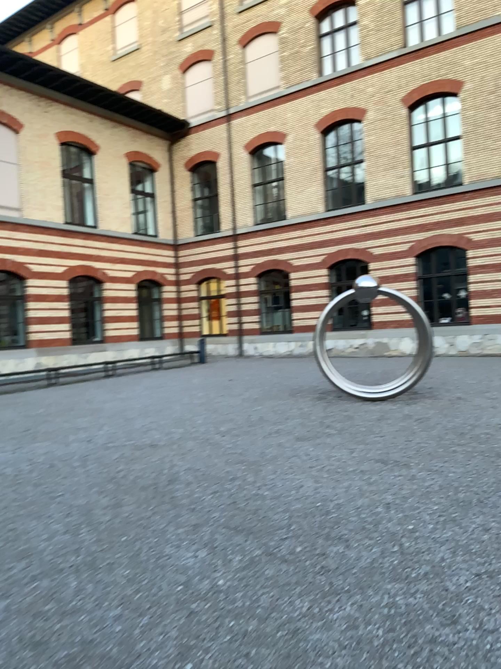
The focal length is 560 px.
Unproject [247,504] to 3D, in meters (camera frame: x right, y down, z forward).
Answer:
(-0.01, 1.44, 4.53)

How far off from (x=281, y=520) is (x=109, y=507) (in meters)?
1.47

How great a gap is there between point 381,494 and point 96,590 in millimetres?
2387

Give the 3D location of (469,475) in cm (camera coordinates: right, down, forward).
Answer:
(188, 127, 476)

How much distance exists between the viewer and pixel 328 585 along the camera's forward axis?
3.14m

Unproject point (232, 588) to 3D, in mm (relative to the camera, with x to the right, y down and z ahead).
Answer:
(-97, 1481, 3166)

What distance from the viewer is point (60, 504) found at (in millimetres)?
4746

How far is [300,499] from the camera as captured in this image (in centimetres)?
459

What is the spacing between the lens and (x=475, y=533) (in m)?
3.66

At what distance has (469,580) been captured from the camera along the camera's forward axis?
10.1ft

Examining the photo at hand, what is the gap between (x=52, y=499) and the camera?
489 cm

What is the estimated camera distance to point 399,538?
12.1 ft

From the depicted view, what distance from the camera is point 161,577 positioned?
3334mm

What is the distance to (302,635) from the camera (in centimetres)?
268
